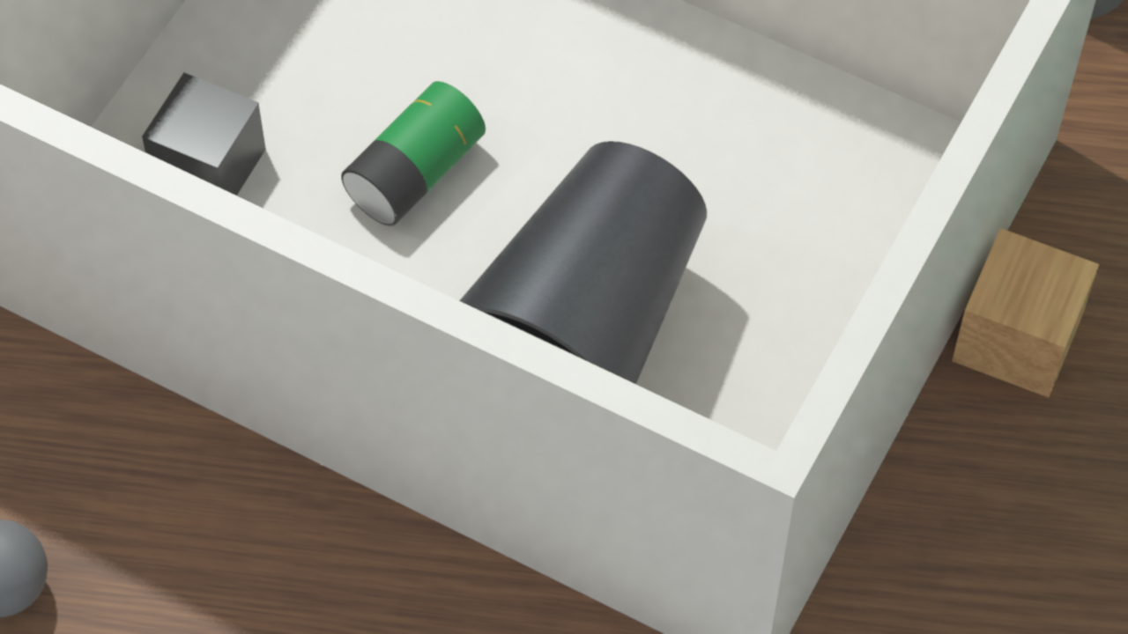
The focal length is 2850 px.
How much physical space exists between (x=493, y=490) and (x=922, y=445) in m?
0.196

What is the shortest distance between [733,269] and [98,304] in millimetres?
277

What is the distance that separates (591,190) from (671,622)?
0.182 meters

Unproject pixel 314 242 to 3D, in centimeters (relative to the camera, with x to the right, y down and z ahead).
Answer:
(-9.3, -2.8, 106.2)

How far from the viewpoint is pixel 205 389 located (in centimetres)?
120.3

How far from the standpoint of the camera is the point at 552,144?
128.3 centimetres

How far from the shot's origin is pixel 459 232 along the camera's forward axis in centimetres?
126.0

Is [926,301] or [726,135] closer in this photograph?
[926,301]

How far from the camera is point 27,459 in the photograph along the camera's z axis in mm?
1207

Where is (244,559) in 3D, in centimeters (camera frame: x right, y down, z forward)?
(-13.3, 10.1, 118.4)

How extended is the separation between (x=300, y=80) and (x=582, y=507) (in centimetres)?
29.4

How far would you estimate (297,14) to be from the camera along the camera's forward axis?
51.91 inches

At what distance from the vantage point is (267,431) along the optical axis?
120.7 cm

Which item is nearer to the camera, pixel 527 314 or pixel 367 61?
pixel 527 314

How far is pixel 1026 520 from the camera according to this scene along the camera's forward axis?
1.195 metres

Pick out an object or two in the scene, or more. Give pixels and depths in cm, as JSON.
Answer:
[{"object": "block", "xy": [207, 133], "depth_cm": 124.1}, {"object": "cube", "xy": [1024, 312], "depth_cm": 119.4}]

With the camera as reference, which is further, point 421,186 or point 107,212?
point 421,186

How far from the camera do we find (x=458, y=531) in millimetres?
1190
